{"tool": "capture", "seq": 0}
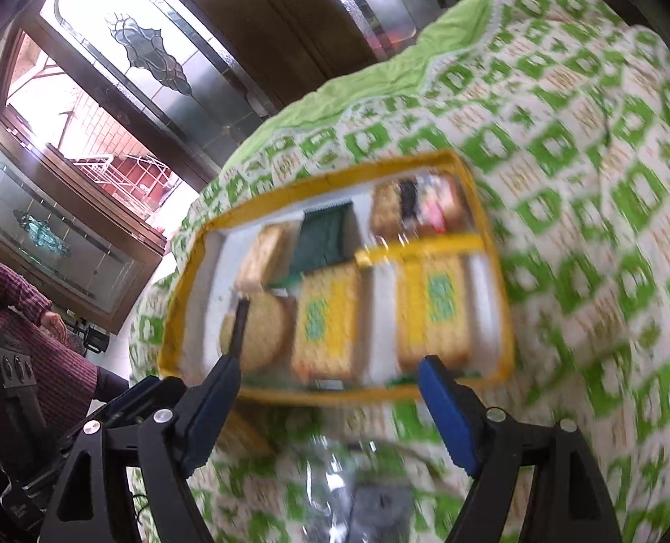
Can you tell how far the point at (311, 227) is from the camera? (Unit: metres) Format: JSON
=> {"result_m": 0.247}
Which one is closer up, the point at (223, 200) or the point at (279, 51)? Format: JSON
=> {"result": "point at (223, 200)"}
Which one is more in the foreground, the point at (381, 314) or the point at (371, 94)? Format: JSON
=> {"result": "point at (381, 314)"}
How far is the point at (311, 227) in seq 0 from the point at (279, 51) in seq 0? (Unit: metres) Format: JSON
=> {"result_m": 0.845}
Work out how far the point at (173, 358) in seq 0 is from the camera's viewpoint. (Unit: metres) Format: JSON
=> {"result_m": 0.234}
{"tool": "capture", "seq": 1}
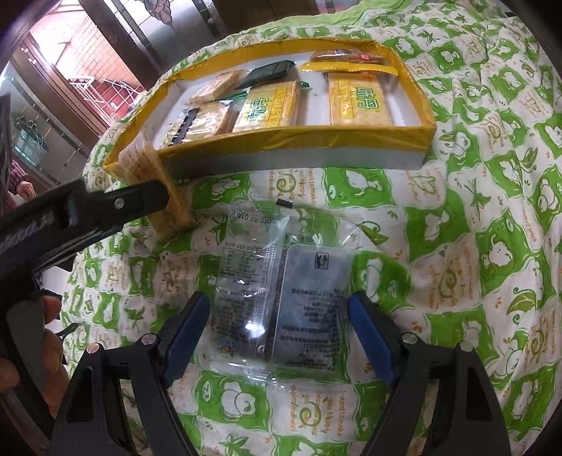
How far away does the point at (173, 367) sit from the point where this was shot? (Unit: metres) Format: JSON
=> {"result_m": 0.064}
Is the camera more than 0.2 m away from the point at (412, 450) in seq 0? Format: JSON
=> {"result": false}
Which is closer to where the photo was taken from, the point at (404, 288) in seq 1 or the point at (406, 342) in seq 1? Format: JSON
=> {"result": "point at (406, 342) in seq 1"}
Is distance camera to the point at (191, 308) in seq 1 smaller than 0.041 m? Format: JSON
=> {"result": false}
